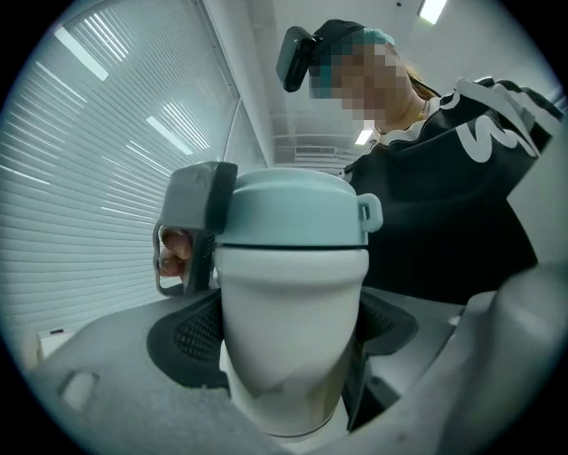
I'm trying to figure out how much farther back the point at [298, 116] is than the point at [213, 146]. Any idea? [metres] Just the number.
1.34
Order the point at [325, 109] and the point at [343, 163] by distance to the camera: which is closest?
point at [325, 109]
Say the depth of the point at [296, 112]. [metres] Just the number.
1.97
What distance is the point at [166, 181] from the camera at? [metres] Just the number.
0.43
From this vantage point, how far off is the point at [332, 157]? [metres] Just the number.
2.70
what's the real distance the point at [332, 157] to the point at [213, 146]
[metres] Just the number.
2.68
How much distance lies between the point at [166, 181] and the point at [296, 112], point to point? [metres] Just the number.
2.52
